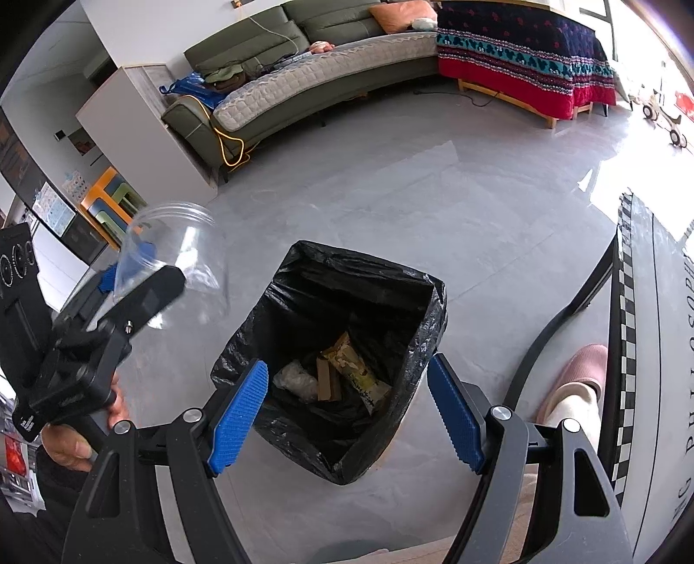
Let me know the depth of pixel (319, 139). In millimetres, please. 1269 mm
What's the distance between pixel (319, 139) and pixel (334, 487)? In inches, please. 58.6 in
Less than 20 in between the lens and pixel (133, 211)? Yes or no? no
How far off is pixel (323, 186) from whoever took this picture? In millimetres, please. 1029 mm
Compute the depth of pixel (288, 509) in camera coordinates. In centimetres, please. 46.0 cm
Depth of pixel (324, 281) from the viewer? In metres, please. 0.549 m
